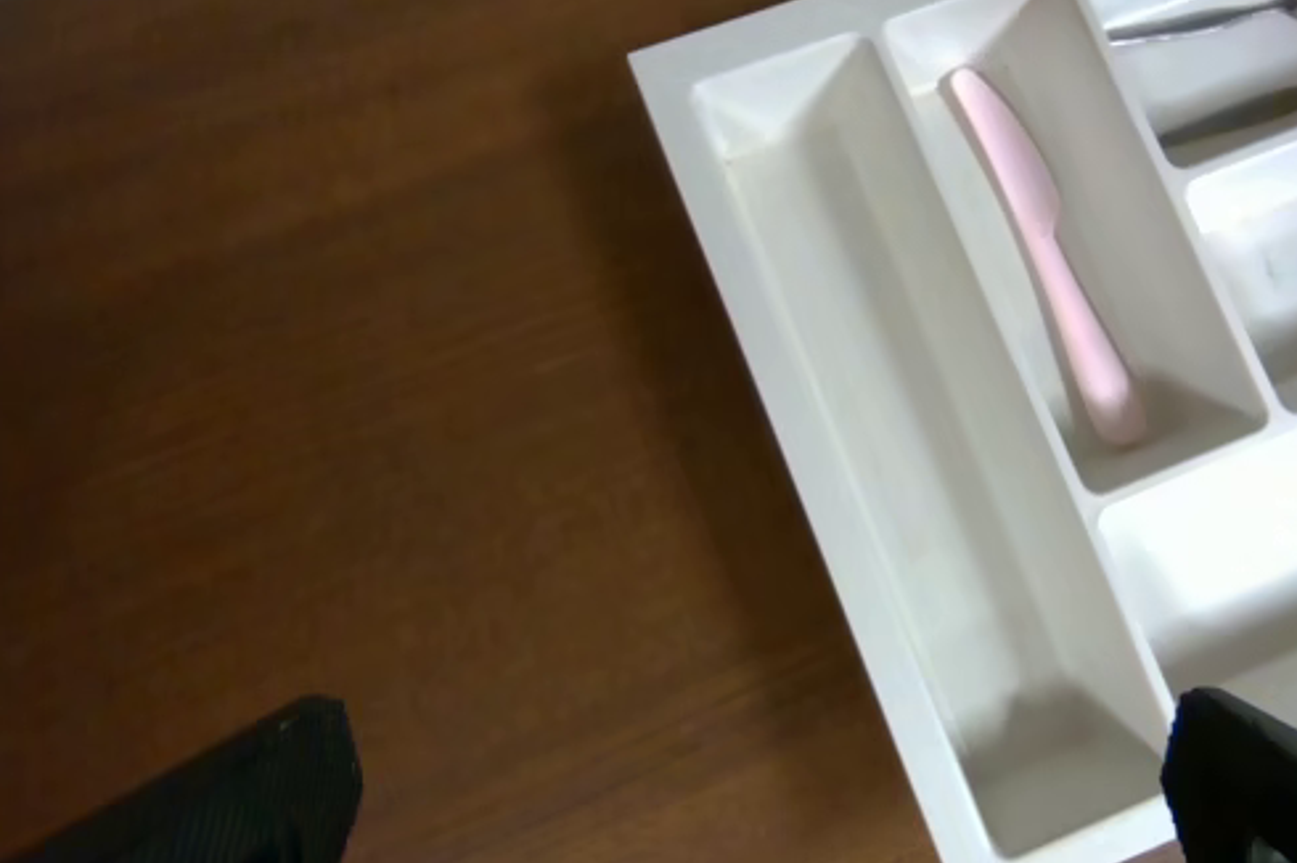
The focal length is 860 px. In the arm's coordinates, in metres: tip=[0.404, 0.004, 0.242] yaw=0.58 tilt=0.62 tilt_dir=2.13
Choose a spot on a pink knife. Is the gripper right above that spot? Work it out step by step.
Pink knife: at (1015, 160)
Spot straight below the gripper: (755, 626)
Error right in the picture ≈ 0.110 m
Error up in the picture ≈ 0.198 m
Picture right, in the arm's axes = (cos(yaw), sin(yaw)) = (cos(0.58), sin(0.58)) = (0.836, 0.548)
Picture up, in the arm's axes = (-sin(yaw), cos(yaw)) = (-0.548, 0.836)
Move = error right * picture right + error up * picture up = 0.110 * (0.836, 0.548) + 0.198 * (-0.548, 0.836) = (-0.017, 0.226) m
New position = tip + move = (0.404, 0.004) + (-0.017, 0.226) = (0.387, 0.230) m
Length of the move = sqrt((-0.017)^2 + 0.226^2) = 0.227 m
Lined up (within 0.02 m)? 0.227 >= 0.02, so no
